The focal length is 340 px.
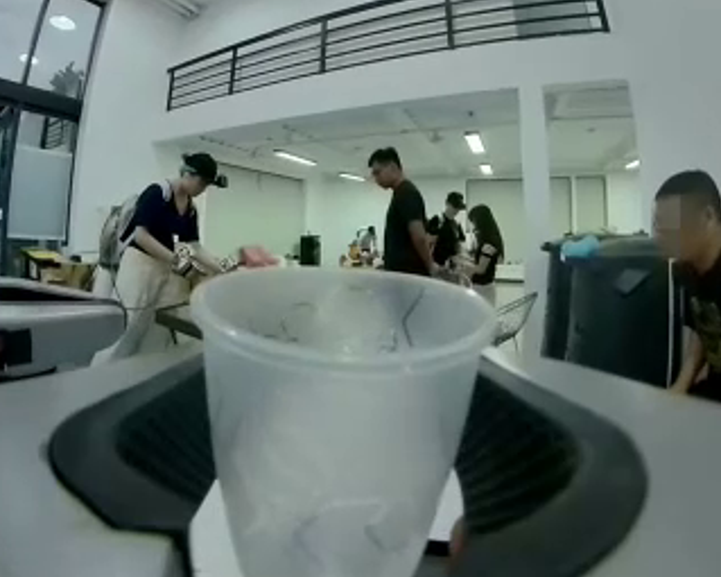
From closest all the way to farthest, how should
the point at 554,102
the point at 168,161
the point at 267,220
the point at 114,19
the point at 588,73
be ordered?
1. the point at 588,73
2. the point at 554,102
3. the point at 114,19
4. the point at 168,161
5. the point at 267,220

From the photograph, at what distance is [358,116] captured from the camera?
352.2 cm

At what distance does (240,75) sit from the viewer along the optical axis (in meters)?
3.847

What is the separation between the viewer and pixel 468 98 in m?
2.841

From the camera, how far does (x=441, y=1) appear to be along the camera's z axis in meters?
2.642

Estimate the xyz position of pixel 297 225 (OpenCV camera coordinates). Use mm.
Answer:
(-1537, -1498, 8083)

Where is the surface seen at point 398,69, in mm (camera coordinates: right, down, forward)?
(421, -2138, 2878)

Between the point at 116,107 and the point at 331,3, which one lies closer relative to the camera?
the point at 331,3

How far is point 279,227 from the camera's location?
24.929ft

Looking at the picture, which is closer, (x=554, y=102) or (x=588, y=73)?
(x=588, y=73)

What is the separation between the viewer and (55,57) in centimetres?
295.9

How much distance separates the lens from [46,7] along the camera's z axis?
2.505m

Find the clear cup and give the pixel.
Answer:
(342,437)

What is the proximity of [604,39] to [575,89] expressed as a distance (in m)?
0.525

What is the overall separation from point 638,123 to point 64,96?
6.772 meters

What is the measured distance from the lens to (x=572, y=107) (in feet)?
9.555

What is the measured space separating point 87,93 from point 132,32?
126.5 cm

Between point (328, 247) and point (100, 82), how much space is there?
5.443m
